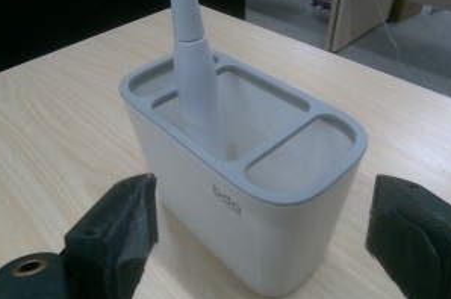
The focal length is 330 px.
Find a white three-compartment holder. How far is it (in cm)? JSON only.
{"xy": [245, 210], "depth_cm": 15.5}
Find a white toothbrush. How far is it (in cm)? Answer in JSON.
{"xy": [195, 74], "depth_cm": 17.3}
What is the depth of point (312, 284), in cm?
23.3
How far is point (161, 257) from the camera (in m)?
0.250
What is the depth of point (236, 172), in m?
0.151
